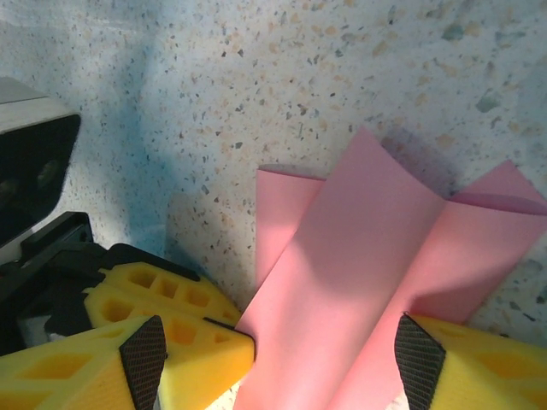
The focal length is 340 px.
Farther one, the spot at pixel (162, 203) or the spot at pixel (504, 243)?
the spot at pixel (162, 203)
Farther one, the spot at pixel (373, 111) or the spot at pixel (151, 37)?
the spot at pixel (151, 37)
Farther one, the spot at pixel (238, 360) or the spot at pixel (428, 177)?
the spot at pixel (238, 360)
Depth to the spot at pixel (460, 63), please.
0.07 meters
